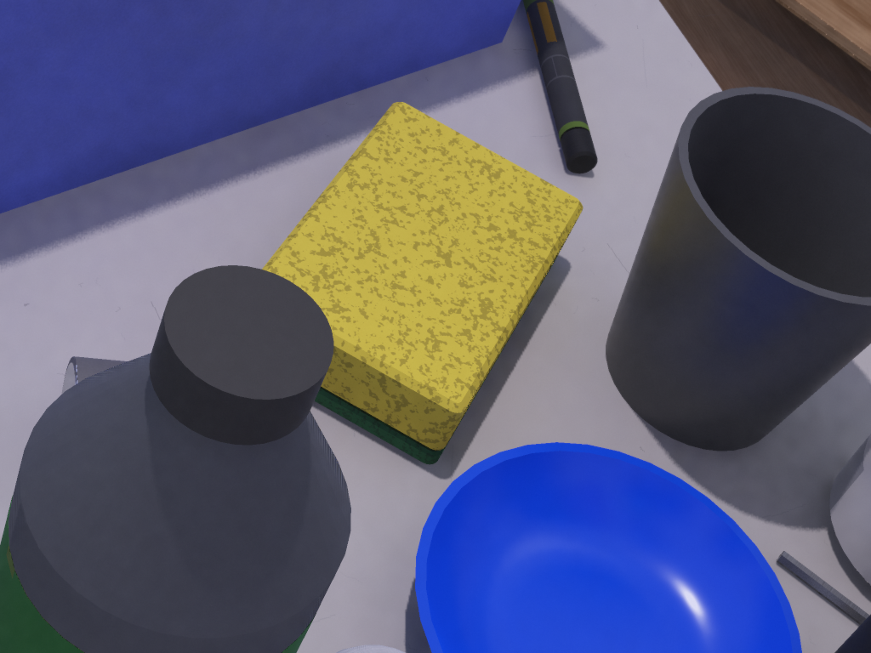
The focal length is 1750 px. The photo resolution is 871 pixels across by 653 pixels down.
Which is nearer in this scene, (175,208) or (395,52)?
(175,208)

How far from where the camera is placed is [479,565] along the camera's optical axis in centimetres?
48.1

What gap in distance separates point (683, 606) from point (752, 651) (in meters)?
0.024

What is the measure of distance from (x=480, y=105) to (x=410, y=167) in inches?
3.33

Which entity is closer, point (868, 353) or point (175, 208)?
point (175, 208)

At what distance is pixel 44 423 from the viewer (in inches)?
13.05

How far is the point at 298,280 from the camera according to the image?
0.498m

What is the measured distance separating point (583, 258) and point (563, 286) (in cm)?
1.7

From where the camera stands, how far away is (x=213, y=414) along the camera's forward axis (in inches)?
11.63

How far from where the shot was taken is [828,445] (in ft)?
1.851

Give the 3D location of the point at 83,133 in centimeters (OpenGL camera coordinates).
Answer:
(-10.4, 5.7, -51.5)

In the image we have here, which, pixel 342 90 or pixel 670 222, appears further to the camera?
pixel 342 90

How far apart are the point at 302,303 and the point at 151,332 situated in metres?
0.205

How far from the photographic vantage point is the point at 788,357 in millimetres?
500

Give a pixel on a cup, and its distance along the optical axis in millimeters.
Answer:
[723,305], 493 millimeters

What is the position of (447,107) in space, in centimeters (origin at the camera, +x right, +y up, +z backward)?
(0.4, 7.7, -61.4)

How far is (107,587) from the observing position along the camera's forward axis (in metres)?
0.312

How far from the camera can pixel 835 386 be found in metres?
0.584
